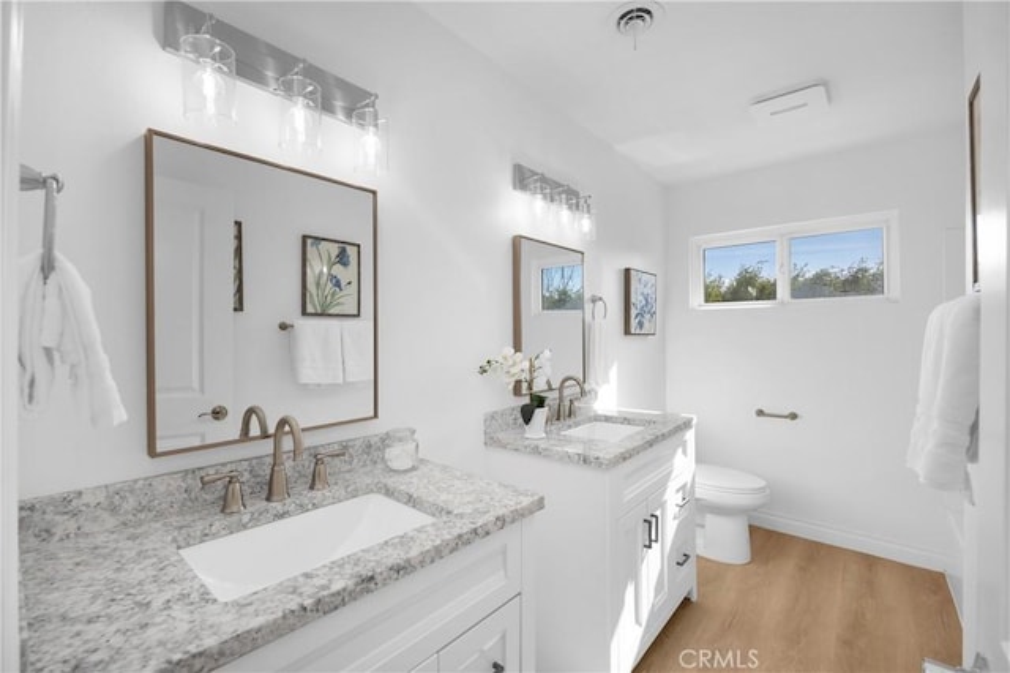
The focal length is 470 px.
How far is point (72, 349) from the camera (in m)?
0.620
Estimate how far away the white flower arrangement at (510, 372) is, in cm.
190.3
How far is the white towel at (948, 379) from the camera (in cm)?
82.5
